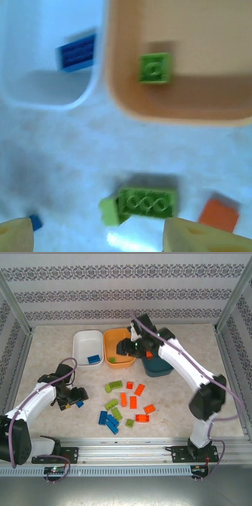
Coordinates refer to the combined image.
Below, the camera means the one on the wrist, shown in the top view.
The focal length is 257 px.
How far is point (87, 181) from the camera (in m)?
0.353
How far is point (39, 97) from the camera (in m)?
0.378
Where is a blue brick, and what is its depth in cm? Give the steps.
Pixel: (77, 52)
Endpoints: (74, 41), (83, 68)
Apparent span = sqrt((83 - 74)^2 + (68 - 41)^2) = 28 px
Physical span: about 3.7 cm
Distance from the camera = focal length * physical span / apparent span = 257 * 3.7 / 28 = 34.0 cm
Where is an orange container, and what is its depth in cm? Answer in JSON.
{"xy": [194, 108], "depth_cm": 27.7}
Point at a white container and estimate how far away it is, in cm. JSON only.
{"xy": [44, 91], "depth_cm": 38.7}
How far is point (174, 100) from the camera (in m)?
0.287
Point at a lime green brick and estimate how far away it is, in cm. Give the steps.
Pixel: (156, 67)
Endpoints: (140, 67), (171, 67)
Apparent span = 171 - 140 = 31 px
Physical span: about 3.4 cm
Distance from the camera = focal length * physical span / apparent span = 257 * 3.4 / 31 = 28.2 cm
